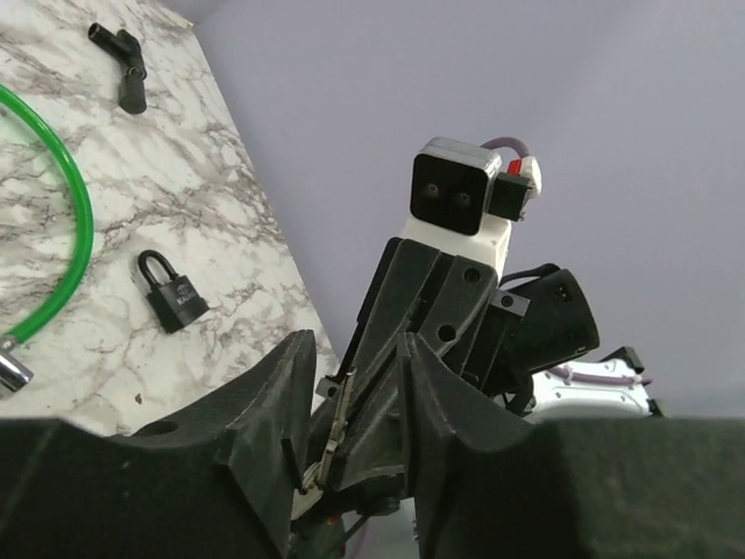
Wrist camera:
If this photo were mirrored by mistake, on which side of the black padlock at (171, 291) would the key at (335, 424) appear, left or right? Left.
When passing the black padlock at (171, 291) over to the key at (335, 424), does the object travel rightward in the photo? Yes.
